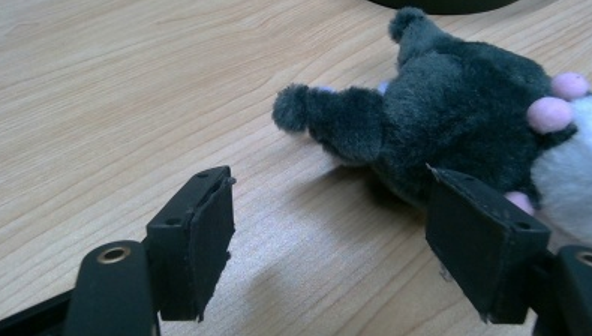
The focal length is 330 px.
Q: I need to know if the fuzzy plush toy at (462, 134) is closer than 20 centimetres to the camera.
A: yes
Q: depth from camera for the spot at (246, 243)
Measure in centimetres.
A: roughly 12.9 centimetres
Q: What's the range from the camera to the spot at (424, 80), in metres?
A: roughly 0.106 metres
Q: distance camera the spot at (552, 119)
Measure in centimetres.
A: roughly 8.8 centimetres
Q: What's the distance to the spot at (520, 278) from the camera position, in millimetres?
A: roughly 65 millimetres
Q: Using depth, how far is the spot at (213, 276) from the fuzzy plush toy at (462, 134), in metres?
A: roughly 0.082 metres
